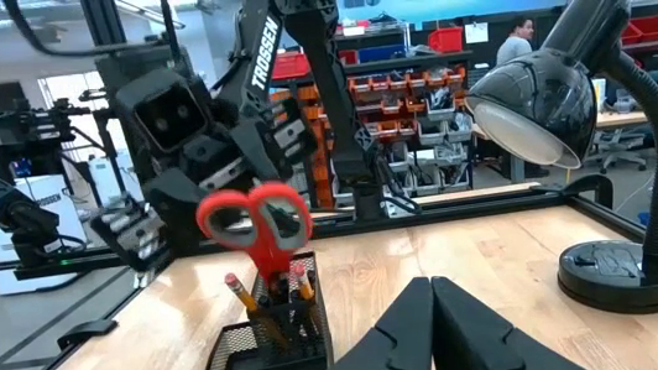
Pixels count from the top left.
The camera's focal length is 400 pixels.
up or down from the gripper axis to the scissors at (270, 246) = down
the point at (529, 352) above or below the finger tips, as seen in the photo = below
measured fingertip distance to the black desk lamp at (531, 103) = 28.6 centimetres
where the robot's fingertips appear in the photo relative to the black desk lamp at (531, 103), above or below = below
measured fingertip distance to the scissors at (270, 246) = 19.7 centimetres
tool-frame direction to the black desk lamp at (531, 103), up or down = up
